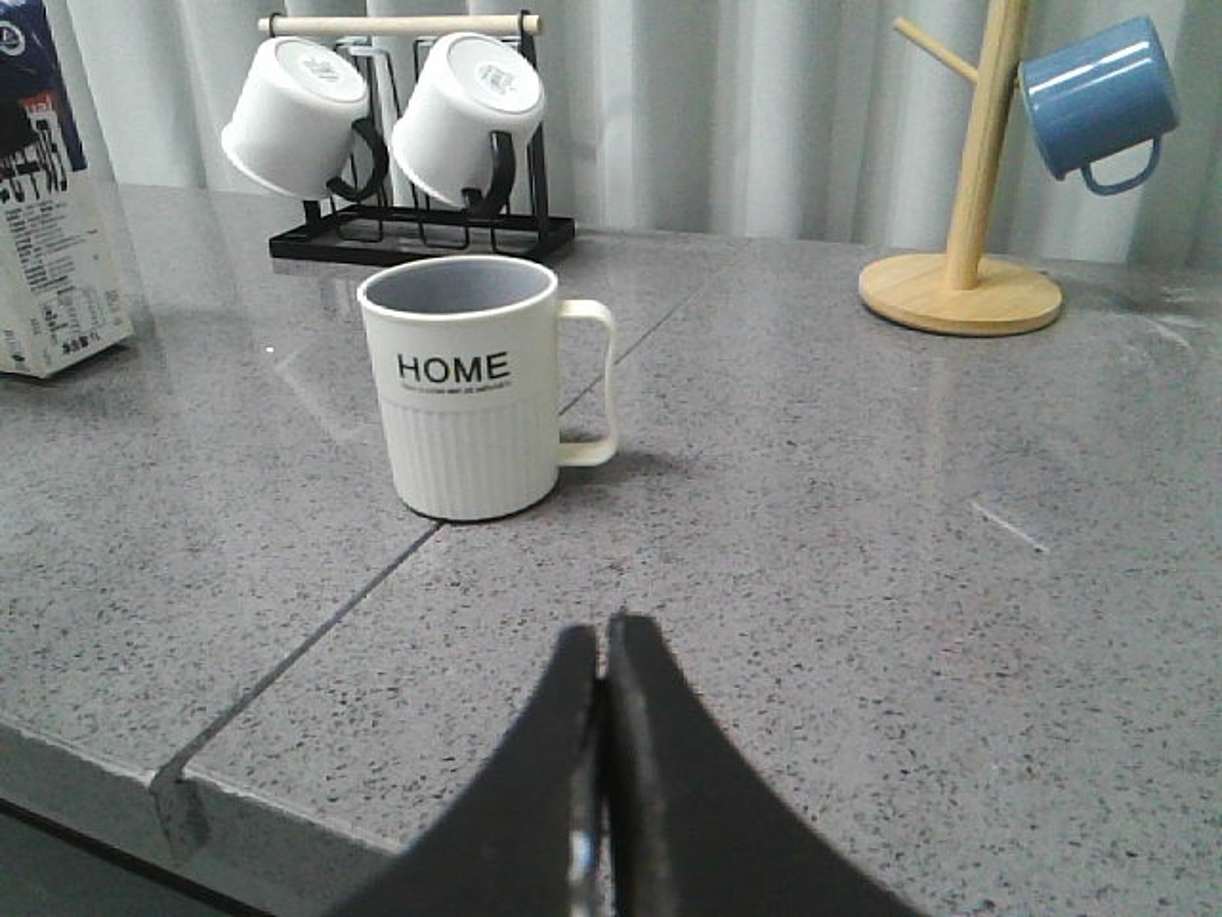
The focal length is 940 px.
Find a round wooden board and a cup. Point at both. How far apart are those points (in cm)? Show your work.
Round wooden board: pixel (1016, 300), depth ≈ 59.5 cm
Cup: pixel (461, 329), depth ≈ 36.0 cm
Gap in the image plane ≈ 31.7 cm
Depth gap = 59.5 - 36.0 = 23.5 cm
Straight-line distance = √(gap in the image plane² + depth gap²) = √(31.7² + 23.5²) = 39.5 cm
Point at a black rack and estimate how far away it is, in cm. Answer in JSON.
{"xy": [379, 234], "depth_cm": 80.4}
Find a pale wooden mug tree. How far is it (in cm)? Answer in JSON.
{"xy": [957, 291], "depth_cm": 61.3}
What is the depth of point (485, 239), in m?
0.79
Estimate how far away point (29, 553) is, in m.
0.40
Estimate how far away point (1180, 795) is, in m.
0.27
